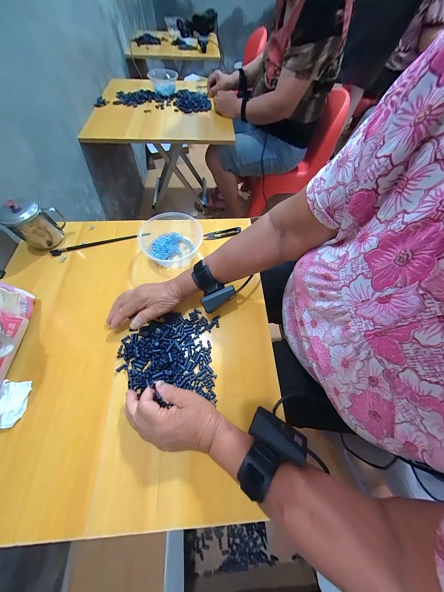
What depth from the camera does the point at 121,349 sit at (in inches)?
14.04

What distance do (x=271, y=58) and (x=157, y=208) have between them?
84.1cm

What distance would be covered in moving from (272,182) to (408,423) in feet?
3.489

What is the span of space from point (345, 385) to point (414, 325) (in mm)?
106

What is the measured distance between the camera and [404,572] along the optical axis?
0.148m

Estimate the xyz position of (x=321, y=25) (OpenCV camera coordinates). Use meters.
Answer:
(0.302, -0.820, 0.564)

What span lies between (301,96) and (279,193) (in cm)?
36.6

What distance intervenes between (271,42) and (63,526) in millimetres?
1384

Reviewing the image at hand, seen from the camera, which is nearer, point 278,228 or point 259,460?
point 259,460

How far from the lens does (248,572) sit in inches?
21.97

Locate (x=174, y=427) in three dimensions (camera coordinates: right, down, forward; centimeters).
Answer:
(-6.5, 18.0, 25.5)

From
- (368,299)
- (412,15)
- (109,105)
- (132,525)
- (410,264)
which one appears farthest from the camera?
(412,15)

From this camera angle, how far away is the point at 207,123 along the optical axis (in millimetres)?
854

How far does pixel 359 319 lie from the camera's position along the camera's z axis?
0.200 m

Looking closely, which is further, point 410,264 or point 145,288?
point 145,288

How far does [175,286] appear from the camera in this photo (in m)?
0.359

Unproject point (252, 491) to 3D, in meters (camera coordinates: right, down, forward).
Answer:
(0.037, 0.233, 0.222)

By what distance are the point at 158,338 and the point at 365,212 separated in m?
0.359

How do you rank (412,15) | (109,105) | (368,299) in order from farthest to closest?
(412,15) → (109,105) → (368,299)

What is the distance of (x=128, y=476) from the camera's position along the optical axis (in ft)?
0.904

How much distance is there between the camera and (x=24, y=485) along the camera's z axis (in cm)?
27.1

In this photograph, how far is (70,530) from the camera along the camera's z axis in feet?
0.832

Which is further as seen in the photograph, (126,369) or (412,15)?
(412,15)
